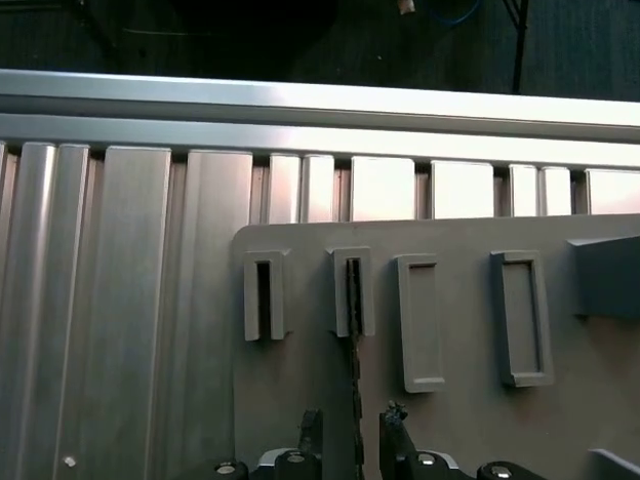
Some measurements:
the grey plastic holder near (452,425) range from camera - 18.1 centimetres.
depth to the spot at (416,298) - 17.7 centimetres.
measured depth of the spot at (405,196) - 19.7 centimetres.
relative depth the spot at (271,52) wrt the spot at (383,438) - 89.2 centimetres.
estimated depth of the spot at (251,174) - 19.4 centimetres.
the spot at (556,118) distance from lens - 20.6 centimetres.
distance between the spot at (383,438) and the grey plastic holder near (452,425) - 5.7 centimetres.
